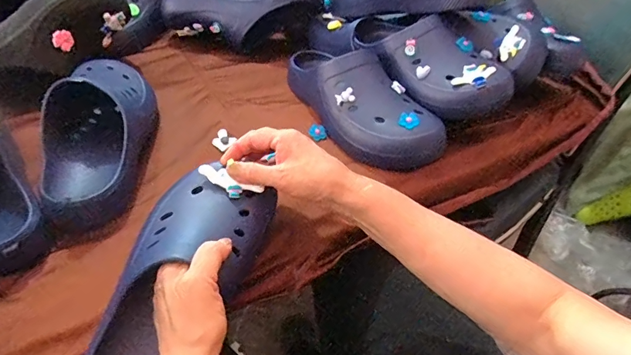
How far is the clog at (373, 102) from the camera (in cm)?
61.0
